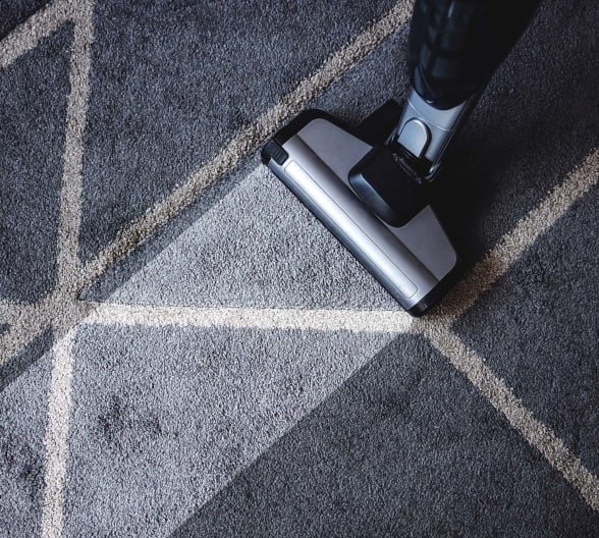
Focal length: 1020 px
Prompt: The spot at (259, 241) is how far from the camera? A rough figure will do. Say it as you would aloud.
Response: one hundred twenty-three centimetres

Prompt: Distance, the spot at (431, 143) to the grey vacuum housing at pixel (366, 204)? A rough figure will do. Say it as you would aloud.
Response: ten centimetres

Prompt: need distance the spot at (285, 325) to the spot at (178, 460)
A rough figure will do. Say it as you would aloud.
Response: twenty centimetres

Prompt: Give me the depth of the grey vacuum housing at pixel (366, 204). A rough figure will do. Say it as you would aloud.
Response: one hundred sixteen centimetres

Prompt: Could you estimate how far the spot at (285, 325) is from the camera? A rough figure will do. Say it as you would aloud.
Response: one hundred twenty-two centimetres

Prompt: From where this photo was taken, how far away is the spot at (431, 143)? A rough figure will do. Say it as you would aloud.
Response: one hundred twelve centimetres

Prompt: depth from camera for the spot at (178, 460)
A rough figure will do. Say it as you would aloud.
Response: one hundred twenty-one centimetres

